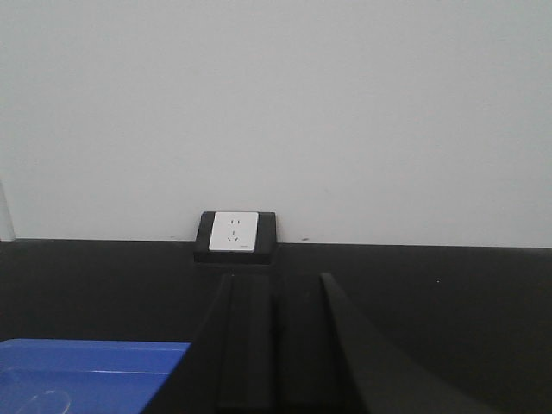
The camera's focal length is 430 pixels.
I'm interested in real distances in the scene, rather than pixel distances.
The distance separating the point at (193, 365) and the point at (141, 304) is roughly sixty-five centimetres.
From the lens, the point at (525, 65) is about seventy-one centimetres away.
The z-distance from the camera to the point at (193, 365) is eight centimetres.
